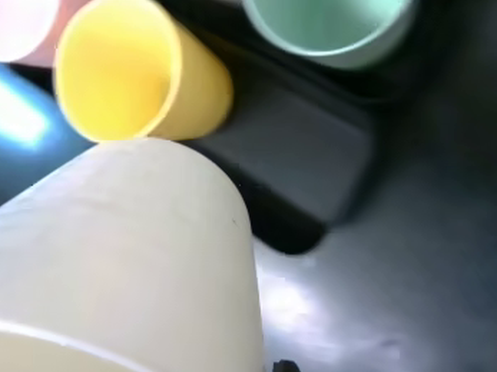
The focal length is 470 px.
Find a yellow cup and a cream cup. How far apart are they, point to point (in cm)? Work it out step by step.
Yellow cup: at (141, 73), depth ≈ 27.1 cm
Cream cup: at (76, 331), depth ≈ 5.9 cm
Difference in the image plane ≈ 10.8 cm
Depth difference = 27.1 - 5.9 = 21.2 cm
Total distance = sqrt(difference in the image plane^2 + depth difference^2) = sqrt(10.8^2 + 21.2^2) = 23.8 cm
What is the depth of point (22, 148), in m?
0.367
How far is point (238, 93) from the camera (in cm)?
29.9
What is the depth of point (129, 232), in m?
0.083
